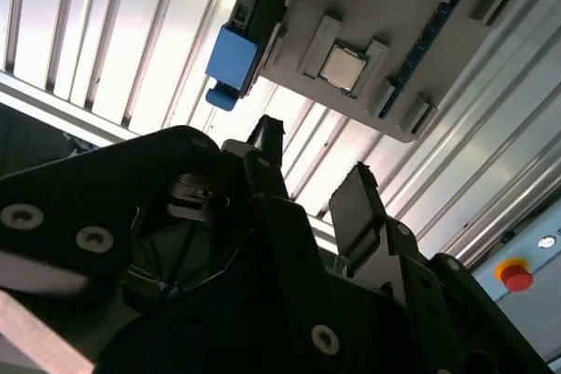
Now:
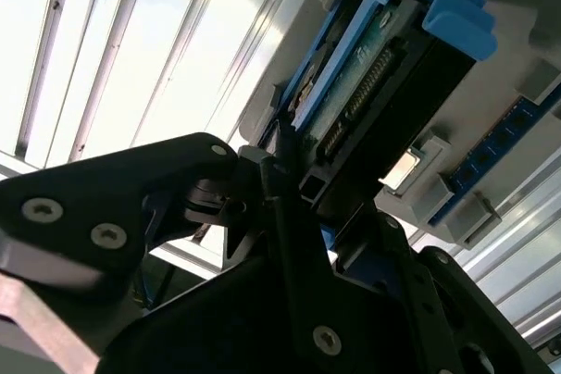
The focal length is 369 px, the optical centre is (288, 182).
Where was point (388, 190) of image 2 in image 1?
[344, 92]
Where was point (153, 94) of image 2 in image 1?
[152, 27]
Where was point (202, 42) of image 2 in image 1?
out of view
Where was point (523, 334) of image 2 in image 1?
[483, 231]
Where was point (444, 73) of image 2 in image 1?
out of view
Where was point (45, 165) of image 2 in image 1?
[70, 97]
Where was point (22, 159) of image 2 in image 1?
[51, 93]
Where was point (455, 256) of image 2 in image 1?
[412, 157]
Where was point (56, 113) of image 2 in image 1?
[77, 50]
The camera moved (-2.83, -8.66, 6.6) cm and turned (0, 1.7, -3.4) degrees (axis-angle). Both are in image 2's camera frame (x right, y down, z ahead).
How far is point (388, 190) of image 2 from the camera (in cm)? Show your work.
In image 1: (344, 92)
Lens distortion: small
Without the rotation = (344, 92) rotated by (0, -1.7, 3.4) degrees = (338, 96)
Disparity in y = 96 - 190 = -94 px
Pixels from centre = 96 - 182 = -86 px
Depth = (focal length * move down - pixels from centre * move ahead) / disparity = (369 * (-8.66) - (-86) * 6.6) / (-94) = (-3195.54 - (-567.6)) / (-94) = -2627.94 / (-94) = 28.0 cm
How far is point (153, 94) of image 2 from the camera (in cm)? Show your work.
In image 1: (152, 27)
Lens distortion: small
Without the rotation = (152, 27) rotated by (0, -1.7, 3.4) degrees = (149, 17)
Disparity in y = 17 - 94 = -77 px
Pixels from centre = 17 - 182 = -165 px
Depth = (focal length * move down - pixels from centre * move ahead) / disparity = (369 * (-8.66) - (-165) * 6.6) / (-77) = (-3195.54 - (-1089)) / (-77) = -2106.54 / (-77) = 27.4 cm
